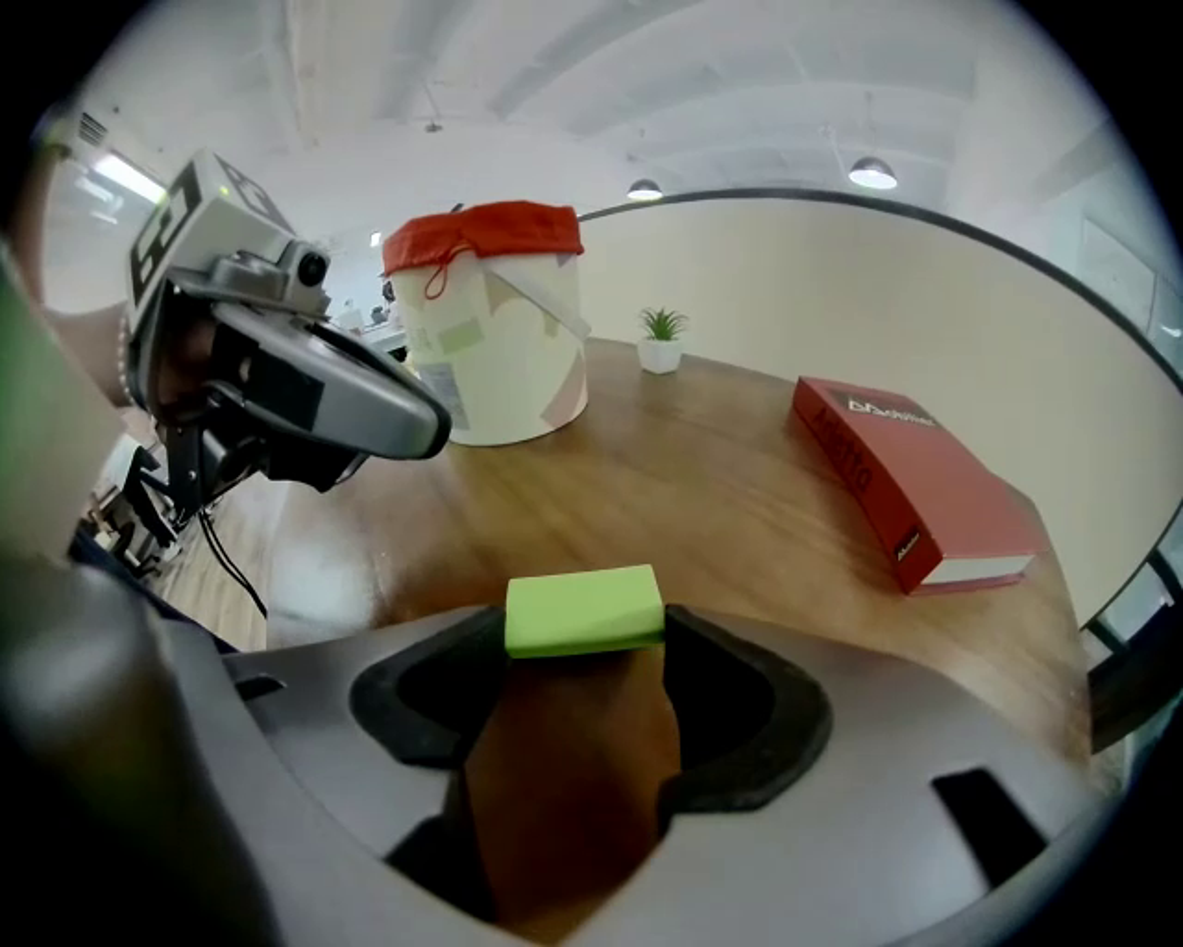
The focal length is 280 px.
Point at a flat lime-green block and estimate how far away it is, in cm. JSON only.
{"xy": [585, 609], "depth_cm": 9.4}
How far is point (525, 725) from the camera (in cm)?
8.6
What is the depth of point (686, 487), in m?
0.192
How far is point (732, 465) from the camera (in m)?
0.207
